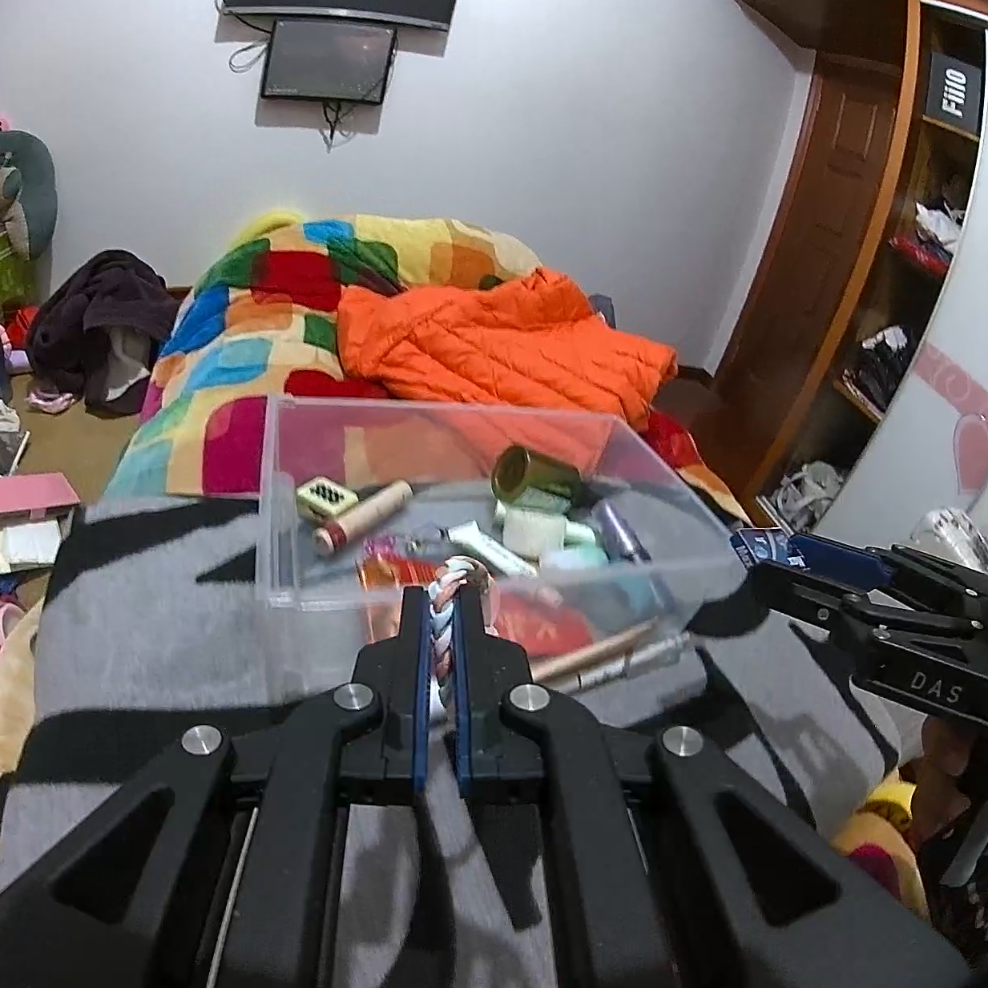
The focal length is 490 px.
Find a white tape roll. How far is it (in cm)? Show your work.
Position in the image: (530, 535)
Edges: (503, 529), (563, 540)
Size in pixels = sqrt((563 - 503)^2 + (540 - 529)^2) = 61 px
Physical size: about 3.8 cm
Distance = focal length * physical size / size in pixels = 490 * 3.8 / 61 = 30.5 cm
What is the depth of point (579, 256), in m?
1.820
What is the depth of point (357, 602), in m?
0.175
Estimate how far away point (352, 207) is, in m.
1.512
